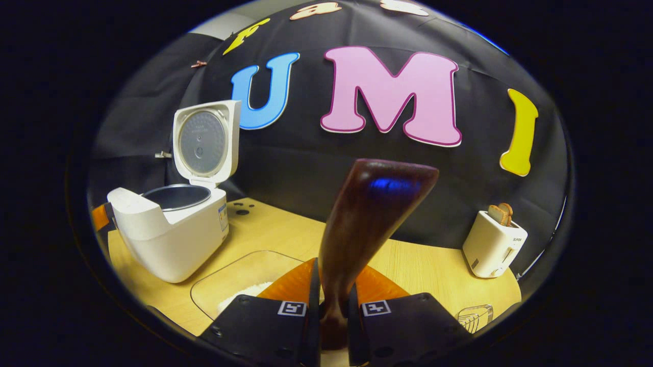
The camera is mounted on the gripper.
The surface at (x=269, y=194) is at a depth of 64.0 cm.
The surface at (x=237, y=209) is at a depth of 61.2 cm.
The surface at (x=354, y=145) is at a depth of 42.4 cm.
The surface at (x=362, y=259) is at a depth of 6.2 cm.
